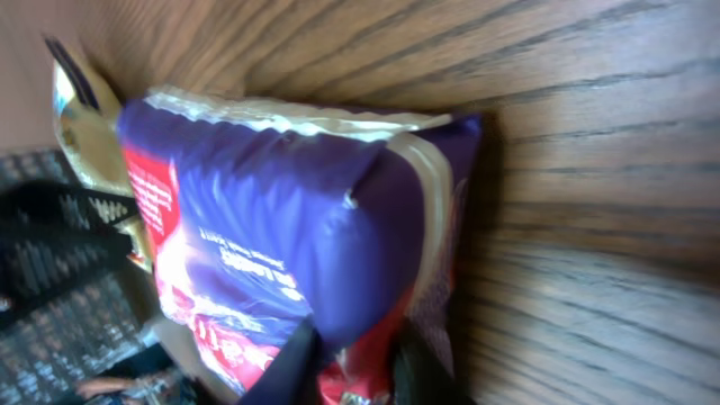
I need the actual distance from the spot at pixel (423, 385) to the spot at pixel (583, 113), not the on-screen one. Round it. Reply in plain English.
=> The real-world distance between the spot at pixel (423, 385) and the spot at pixel (583, 113) is approximately 0.06 metres.
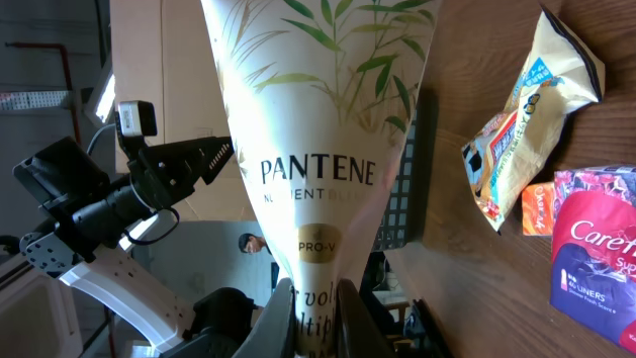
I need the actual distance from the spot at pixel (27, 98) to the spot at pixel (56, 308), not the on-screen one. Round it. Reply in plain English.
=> The real-world distance between the spot at pixel (27, 98) and the spot at pixel (56, 308) is approximately 2.03 metres.
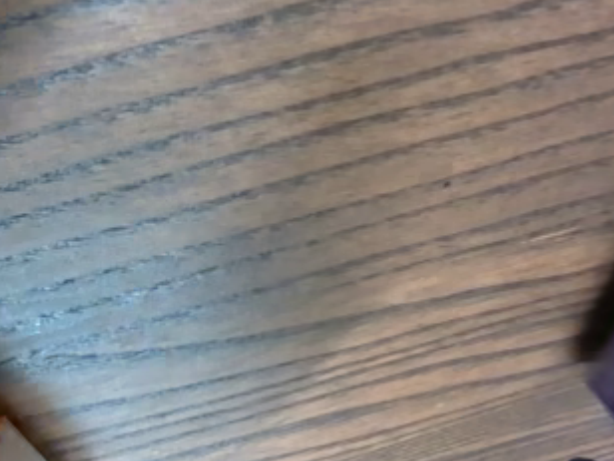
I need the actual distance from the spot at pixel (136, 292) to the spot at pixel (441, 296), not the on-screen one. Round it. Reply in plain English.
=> The real-world distance between the spot at pixel (136, 292) and the spot at pixel (441, 296) is approximately 0.07 metres.
